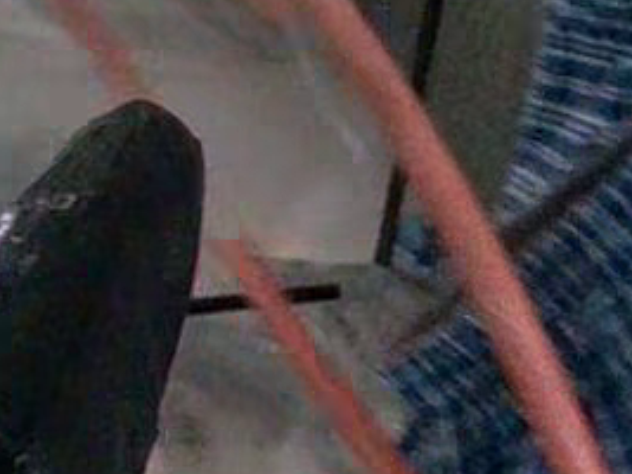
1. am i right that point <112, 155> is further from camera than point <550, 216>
no
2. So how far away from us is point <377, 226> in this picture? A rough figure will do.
111 cm
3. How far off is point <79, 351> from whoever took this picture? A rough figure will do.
7 cm
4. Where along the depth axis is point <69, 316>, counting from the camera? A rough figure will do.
7 cm
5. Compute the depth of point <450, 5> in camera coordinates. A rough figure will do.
95 cm
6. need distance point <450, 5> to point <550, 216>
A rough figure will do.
62 cm
